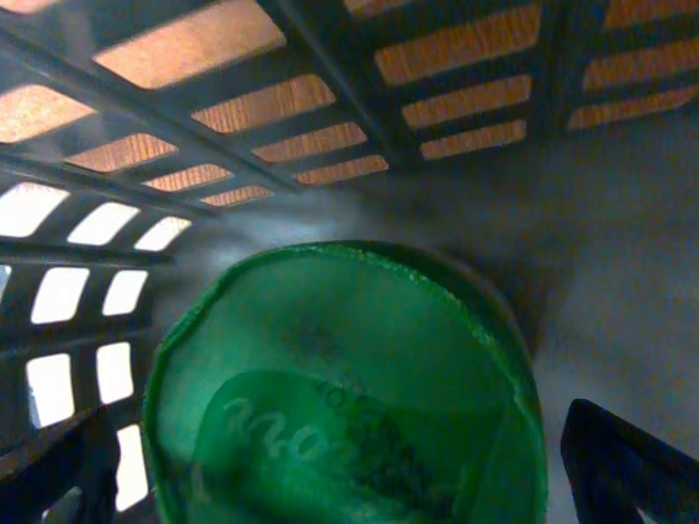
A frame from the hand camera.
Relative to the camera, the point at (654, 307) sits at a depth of 0.131 metres.
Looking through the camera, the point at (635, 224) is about 0.132 metres away.
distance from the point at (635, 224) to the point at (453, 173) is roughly 0.053 metres
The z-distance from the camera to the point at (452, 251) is 0.147 metres.
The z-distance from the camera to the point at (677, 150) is 0.128 metres.
